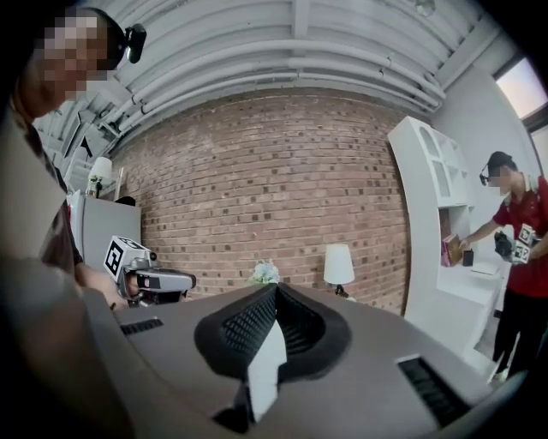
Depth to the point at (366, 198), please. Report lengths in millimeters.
800 millimeters
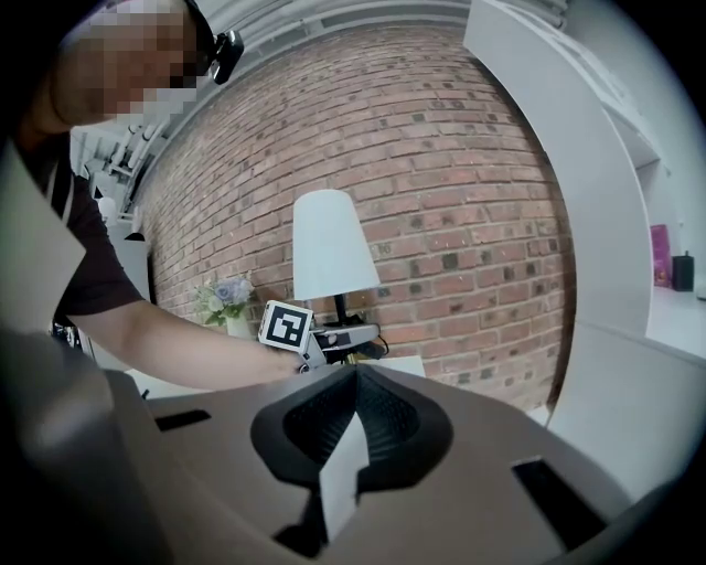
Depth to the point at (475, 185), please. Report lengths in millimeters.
373 millimeters
